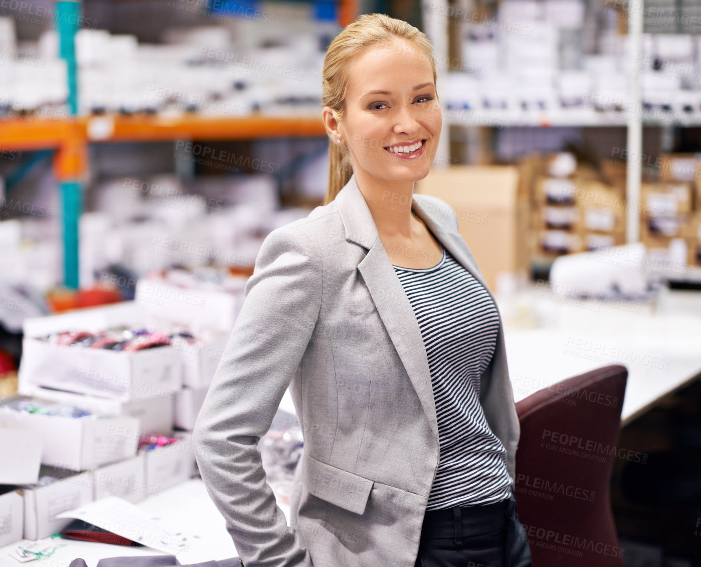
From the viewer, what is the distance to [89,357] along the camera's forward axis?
1.60 meters

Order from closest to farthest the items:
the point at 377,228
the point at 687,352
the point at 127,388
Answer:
the point at 377,228
the point at 127,388
the point at 687,352

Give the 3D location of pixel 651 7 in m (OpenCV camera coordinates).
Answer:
(1.53, -1.40, 3.98)

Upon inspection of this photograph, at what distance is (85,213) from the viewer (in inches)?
142

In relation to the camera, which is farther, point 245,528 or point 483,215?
point 483,215

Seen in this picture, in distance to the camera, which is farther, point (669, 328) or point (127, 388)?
point (669, 328)

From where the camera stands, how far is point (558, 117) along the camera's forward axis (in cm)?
400

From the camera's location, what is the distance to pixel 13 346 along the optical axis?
8.35 ft

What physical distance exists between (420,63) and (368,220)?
0.26 m

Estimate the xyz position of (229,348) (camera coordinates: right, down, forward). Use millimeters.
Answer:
(-172, 92, 1119)

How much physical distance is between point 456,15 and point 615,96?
1.02 meters

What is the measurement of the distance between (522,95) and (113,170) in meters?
2.14

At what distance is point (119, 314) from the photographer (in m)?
2.01

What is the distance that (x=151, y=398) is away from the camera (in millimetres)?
1642

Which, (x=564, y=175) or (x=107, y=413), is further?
(x=564, y=175)

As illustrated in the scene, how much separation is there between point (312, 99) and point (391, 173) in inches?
117

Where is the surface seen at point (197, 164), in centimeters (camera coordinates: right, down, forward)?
(-89, -69, 457)

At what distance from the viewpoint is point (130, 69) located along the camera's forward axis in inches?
126

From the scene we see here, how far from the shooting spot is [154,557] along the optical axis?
1.24m

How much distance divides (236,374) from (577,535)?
0.81m

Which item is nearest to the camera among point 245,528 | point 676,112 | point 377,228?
point 245,528

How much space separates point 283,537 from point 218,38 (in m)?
3.03

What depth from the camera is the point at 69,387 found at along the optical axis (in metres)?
1.65
